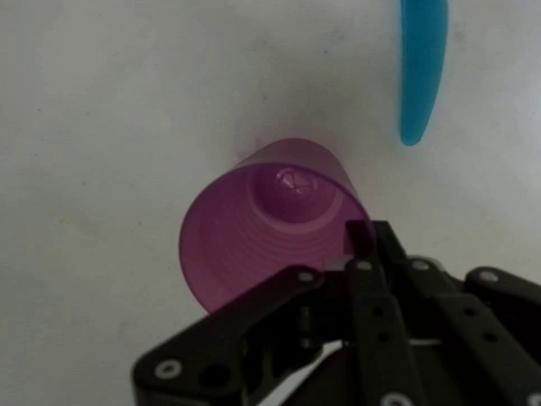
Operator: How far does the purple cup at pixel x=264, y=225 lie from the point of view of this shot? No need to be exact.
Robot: 22 centimeters.
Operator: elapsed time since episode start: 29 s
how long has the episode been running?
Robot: 29 seconds
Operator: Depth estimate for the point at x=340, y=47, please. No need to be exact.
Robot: 20 centimeters.
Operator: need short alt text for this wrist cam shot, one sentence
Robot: A black robot gripper at the rim of a purple cup on a pale surface, with a blue utensil-like item nearby.
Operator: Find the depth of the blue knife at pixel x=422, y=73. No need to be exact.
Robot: 20 centimeters.
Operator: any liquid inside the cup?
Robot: No, the cup looks empty.
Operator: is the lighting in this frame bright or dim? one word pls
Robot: Dim
